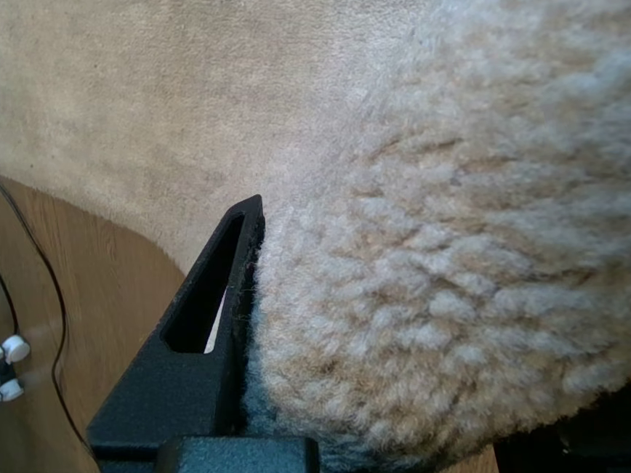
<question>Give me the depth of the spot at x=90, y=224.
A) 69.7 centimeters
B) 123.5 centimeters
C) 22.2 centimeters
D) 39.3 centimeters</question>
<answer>A</answer>
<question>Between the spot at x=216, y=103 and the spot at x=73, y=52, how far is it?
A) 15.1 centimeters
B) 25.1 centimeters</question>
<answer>B</answer>
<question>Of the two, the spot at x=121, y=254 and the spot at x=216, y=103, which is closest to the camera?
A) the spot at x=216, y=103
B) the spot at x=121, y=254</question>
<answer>A</answer>
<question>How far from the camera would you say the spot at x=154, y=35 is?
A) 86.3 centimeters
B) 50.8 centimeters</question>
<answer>B</answer>
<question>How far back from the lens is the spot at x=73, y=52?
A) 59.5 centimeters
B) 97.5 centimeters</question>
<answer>A</answer>
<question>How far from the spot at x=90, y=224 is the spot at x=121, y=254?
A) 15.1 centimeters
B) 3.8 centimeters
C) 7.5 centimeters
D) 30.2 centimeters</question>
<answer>C</answer>
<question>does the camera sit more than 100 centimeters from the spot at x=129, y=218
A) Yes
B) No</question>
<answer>B</answer>
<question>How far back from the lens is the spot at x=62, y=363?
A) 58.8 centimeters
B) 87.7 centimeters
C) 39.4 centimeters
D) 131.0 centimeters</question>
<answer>B</answer>
